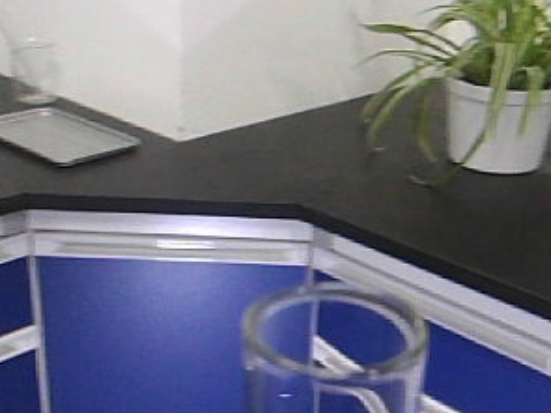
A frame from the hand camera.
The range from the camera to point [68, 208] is 122.0 centimeters.
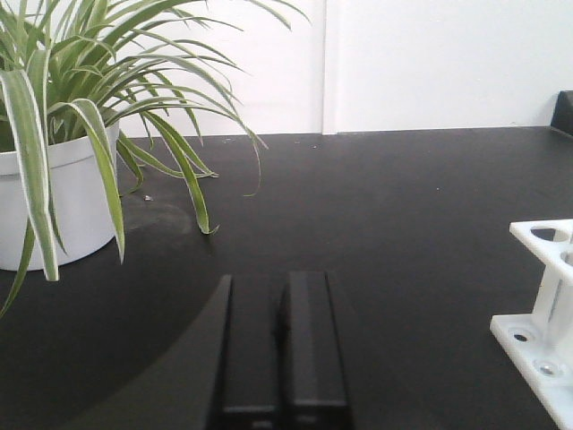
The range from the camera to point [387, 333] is 35.8 centimeters.
